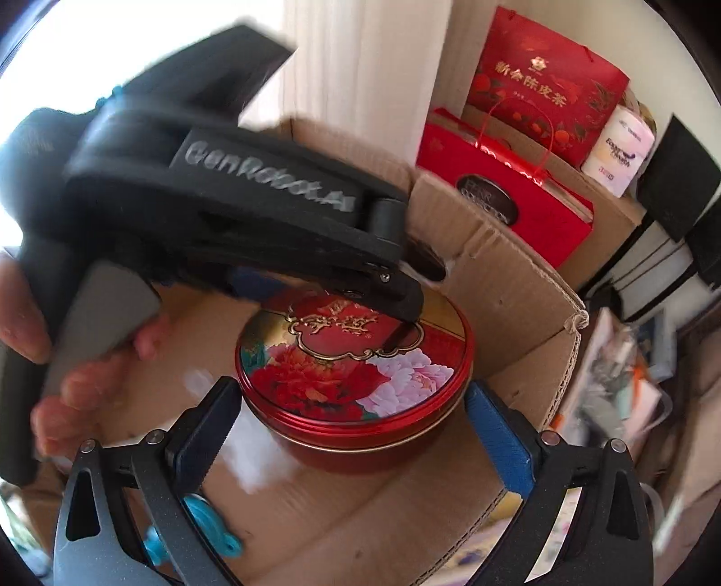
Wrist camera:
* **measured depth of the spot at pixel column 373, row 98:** 24.6 cm
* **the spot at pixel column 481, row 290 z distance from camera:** 16.0 cm
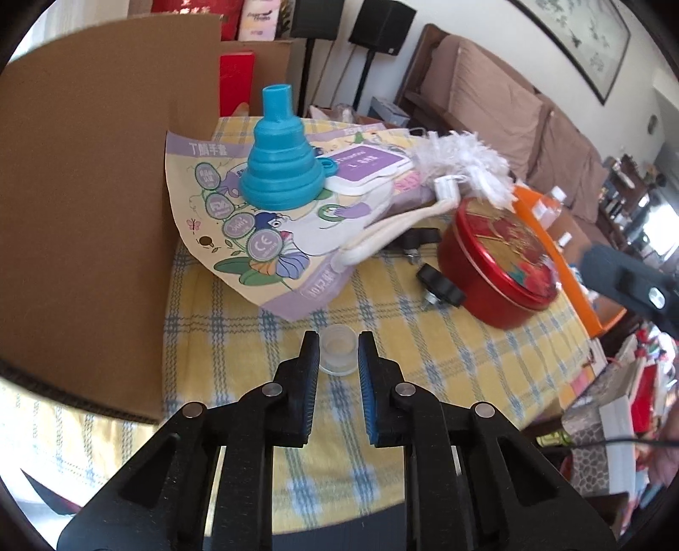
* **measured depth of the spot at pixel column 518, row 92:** 69.3 cm
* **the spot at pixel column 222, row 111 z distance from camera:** 48.0 cm
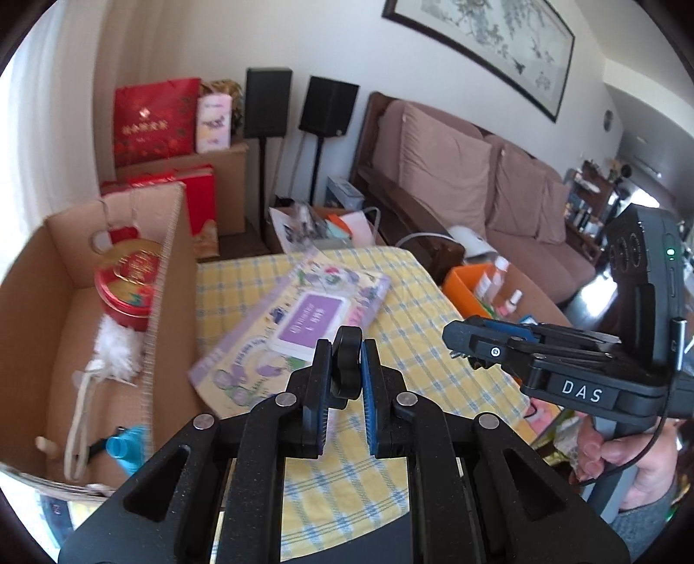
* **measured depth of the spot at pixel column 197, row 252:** 63.3 cm
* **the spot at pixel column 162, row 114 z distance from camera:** 43.3 cm
